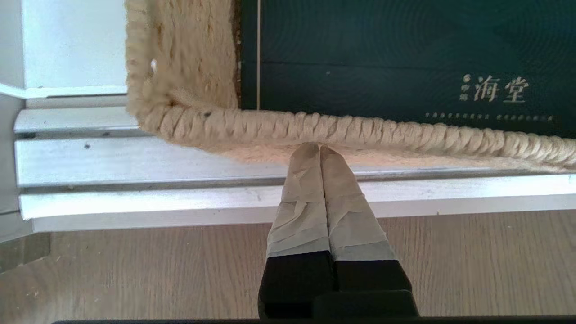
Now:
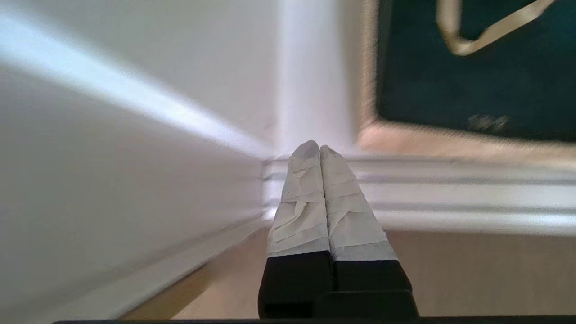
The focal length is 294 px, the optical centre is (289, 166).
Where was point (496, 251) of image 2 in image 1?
[451, 238]
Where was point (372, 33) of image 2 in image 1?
out of view
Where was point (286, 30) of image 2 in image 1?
out of view
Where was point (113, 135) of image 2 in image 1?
out of view
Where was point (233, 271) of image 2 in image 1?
[16, 311]
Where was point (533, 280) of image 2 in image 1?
[501, 276]
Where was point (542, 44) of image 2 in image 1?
out of view
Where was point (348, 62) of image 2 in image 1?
out of view
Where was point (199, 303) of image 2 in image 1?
out of view
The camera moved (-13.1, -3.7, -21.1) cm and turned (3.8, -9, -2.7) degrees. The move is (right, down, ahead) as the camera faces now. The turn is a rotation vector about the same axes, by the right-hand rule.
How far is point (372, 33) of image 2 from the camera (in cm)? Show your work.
Same point in image 1: out of view, so can't triangulate
Estimated depth: about 38.3 cm
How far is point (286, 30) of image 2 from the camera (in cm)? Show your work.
Same point in image 1: out of view, so can't triangulate
Estimated depth: about 45.6 cm
